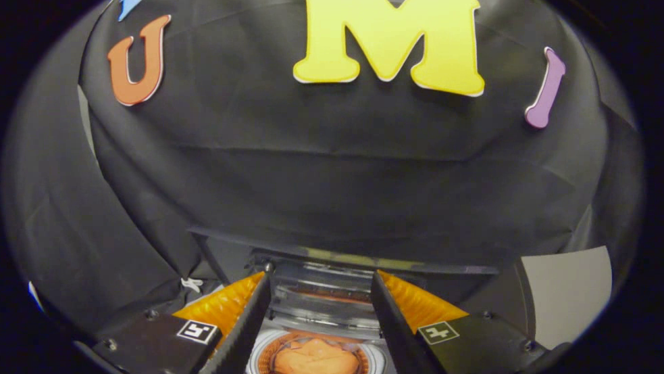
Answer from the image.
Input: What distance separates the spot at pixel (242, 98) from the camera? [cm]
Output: The estimated depth of the spot at pixel (242, 98) from the camera is 38.9 cm.
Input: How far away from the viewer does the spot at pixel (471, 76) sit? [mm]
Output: Looking through the camera, the spot at pixel (471, 76) is about 298 mm away.
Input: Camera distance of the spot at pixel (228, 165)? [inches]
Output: The z-distance from the camera to the spot at pixel (228, 165) is 20.1 in.
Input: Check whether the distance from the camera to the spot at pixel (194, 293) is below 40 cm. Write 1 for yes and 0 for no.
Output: 0
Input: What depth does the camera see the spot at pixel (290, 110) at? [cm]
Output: The estimated depth of the spot at pixel (290, 110) from the camera is 40.4 cm.
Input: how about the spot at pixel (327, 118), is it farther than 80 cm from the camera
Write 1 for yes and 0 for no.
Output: 0
